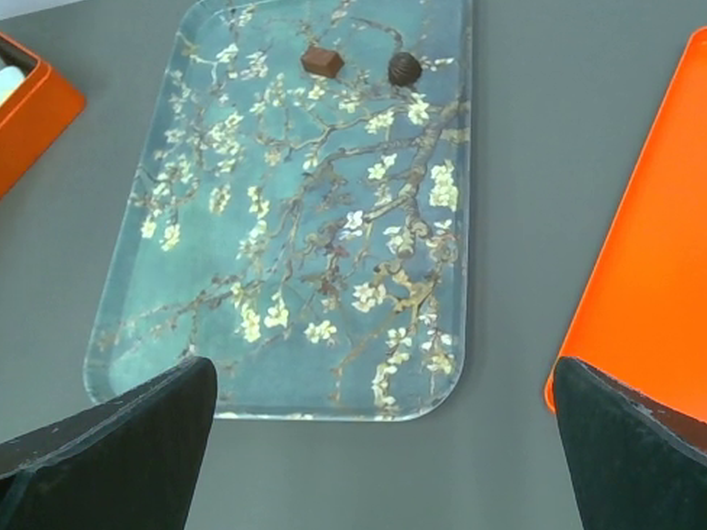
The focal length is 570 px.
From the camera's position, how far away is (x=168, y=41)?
0.65 meters

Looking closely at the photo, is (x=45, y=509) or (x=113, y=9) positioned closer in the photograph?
(x=45, y=509)

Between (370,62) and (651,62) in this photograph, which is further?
(370,62)

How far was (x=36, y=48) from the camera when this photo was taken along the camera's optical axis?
72.5 centimetres

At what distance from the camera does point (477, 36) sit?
50.2 centimetres

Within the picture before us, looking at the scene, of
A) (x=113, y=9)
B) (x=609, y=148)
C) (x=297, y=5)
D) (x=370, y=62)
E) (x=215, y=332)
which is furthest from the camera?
(x=113, y=9)

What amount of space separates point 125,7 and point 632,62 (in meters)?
0.57

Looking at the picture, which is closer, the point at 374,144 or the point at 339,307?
the point at 339,307

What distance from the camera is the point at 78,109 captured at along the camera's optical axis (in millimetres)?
641

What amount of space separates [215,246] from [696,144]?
0.38 metres

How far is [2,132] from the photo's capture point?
1.953ft

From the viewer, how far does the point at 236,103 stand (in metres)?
0.56

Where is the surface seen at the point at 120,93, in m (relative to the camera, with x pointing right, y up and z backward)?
(-0.248, 0.183, -0.635)

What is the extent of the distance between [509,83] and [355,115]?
0.13 m

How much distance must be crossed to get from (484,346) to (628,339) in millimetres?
93

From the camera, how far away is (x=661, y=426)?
0.297 feet

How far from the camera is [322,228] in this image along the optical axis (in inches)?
18.26

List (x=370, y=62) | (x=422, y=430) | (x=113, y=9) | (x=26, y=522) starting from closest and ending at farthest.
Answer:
(x=26, y=522) < (x=422, y=430) < (x=370, y=62) < (x=113, y=9)

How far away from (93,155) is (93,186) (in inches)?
1.57

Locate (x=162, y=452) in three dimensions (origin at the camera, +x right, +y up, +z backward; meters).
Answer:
(-0.038, -0.038, -0.116)

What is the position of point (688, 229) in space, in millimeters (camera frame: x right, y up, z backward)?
(228, 24, -369)

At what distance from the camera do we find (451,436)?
36.5 cm

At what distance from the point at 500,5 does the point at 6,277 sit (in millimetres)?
531
